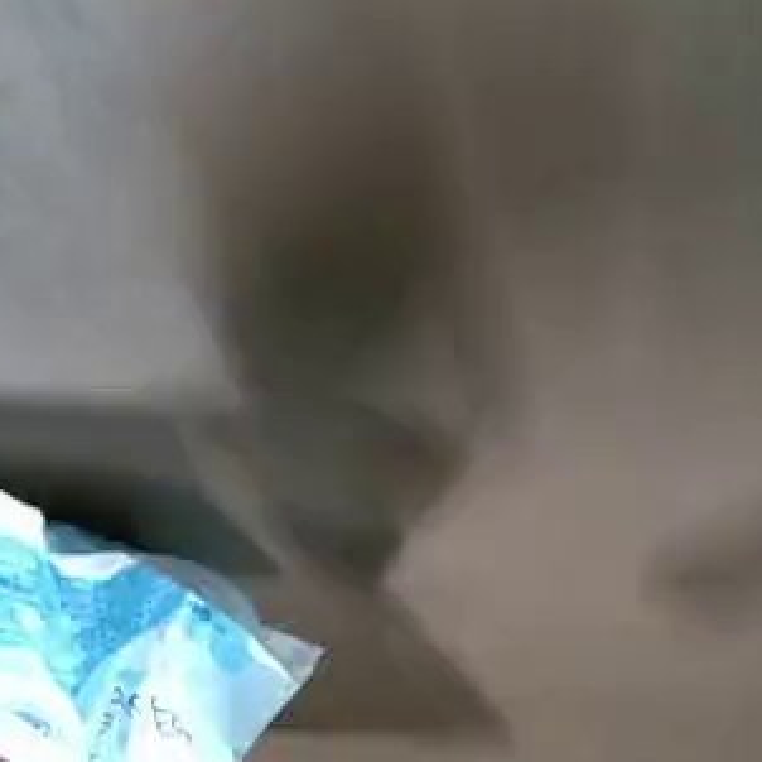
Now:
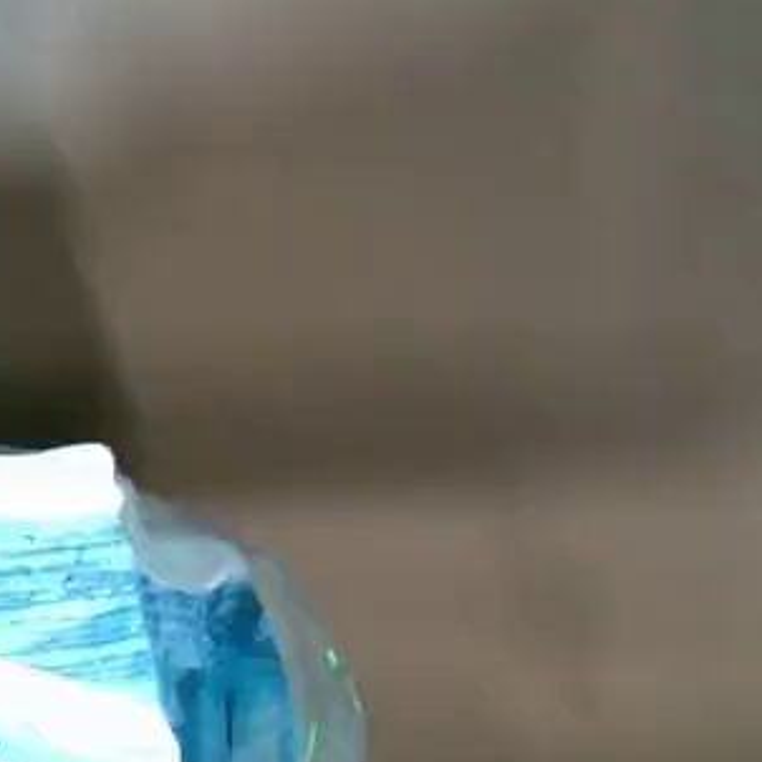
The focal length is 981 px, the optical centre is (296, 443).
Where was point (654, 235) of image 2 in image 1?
out of view
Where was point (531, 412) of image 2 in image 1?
[734, 546]
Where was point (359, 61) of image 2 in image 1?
[627, 60]
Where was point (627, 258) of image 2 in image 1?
out of view
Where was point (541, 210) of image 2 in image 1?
out of view
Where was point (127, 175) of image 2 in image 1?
[249, 215]
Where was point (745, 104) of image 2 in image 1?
out of view
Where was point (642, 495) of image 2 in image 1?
out of view
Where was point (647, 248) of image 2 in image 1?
out of view
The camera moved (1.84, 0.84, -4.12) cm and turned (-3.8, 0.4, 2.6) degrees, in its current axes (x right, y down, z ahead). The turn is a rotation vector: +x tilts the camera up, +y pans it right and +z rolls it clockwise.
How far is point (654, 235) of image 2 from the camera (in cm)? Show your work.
Match in image 1: out of view, so can't triangulate
Depth ≈ 13.8 cm
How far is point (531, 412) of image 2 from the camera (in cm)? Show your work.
Match in image 1: (734, 546)
Lens distortion: small
Without the rotation = (734, 546) rotated by (3.8, -0.4, -2.6) degrees = (727, 461)
Disparity in x = 727 − 531 = 196 px
Pixels from centre = 727 − 296 = 431 px
Depth = (focal length × move right − pixels from centre × move ahead) / disparity = (981 × 1.84 − 431 × (-4.12)) / 196 = (1805.04 − (-1775.72)) / 196 = 3580.76 / 196 = 18.3 cm
